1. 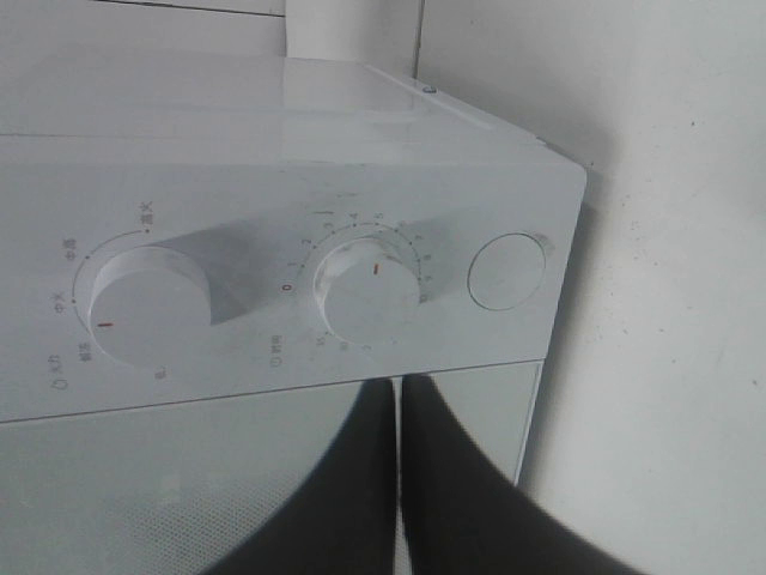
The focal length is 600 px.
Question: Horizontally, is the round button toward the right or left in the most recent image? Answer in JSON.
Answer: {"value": "right"}

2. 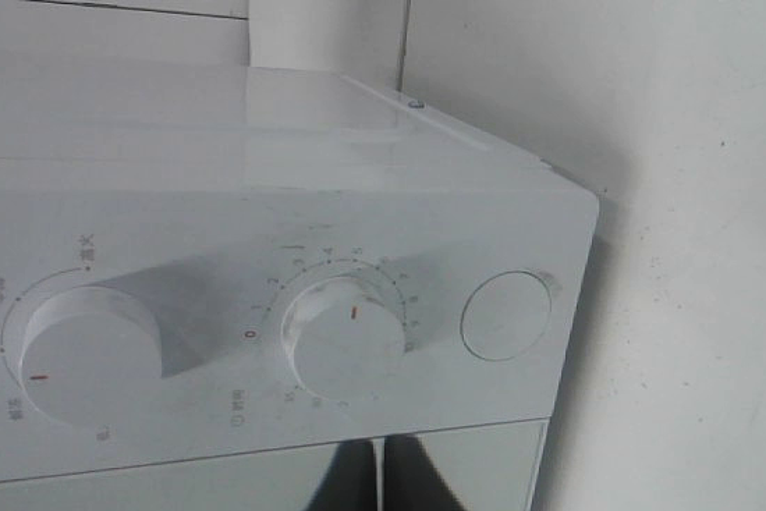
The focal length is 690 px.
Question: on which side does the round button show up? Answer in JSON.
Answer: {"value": "right"}

